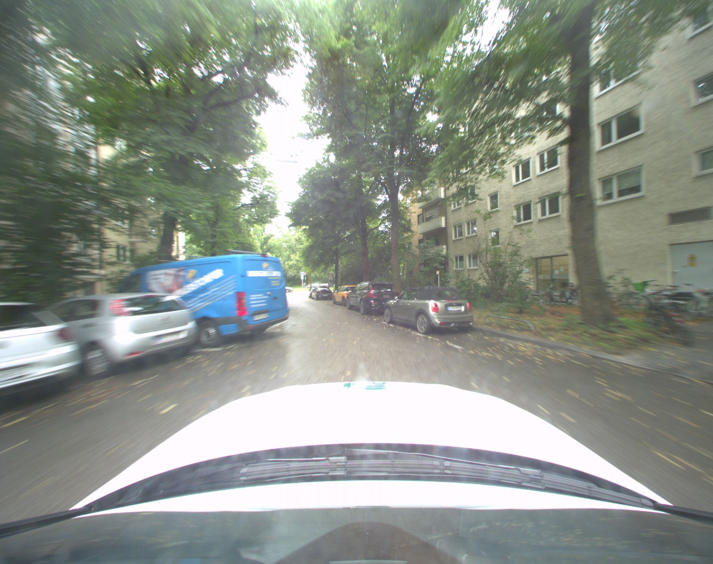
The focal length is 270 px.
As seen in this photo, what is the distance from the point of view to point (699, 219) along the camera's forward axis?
10.6 metres

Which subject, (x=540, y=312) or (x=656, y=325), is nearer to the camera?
(x=656, y=325)

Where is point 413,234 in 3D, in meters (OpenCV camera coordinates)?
(5.46, -4.74, 28.05)

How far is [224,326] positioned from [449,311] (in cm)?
614

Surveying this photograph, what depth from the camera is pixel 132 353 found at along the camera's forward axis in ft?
15.7

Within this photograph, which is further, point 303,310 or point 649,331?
point 303,310

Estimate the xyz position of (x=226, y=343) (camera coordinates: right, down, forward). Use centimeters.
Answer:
(-349, 160, 687)

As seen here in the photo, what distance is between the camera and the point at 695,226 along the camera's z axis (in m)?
10.6

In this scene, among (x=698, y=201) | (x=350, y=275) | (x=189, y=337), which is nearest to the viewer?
(x=189, y=337)

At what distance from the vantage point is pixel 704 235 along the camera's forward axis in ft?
34.2

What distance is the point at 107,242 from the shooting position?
9131 mm

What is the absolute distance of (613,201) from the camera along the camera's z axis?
13.2 metres

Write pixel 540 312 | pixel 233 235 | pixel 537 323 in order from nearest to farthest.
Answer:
1. pixel 537 323
2. pixel 540 312
3. pixel 233 235

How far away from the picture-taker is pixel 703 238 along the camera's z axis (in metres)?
10.4

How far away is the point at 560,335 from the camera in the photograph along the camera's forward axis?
663 cm

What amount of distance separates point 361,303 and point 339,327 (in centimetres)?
408

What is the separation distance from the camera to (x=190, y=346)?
5946 mm

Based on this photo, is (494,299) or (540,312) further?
(494,299)

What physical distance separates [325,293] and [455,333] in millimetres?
20154

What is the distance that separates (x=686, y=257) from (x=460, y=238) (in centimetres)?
1412

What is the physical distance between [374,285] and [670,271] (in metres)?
12.6

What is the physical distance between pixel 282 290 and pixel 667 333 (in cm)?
944

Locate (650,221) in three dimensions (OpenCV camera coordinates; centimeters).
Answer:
(1286, -258, 1189)
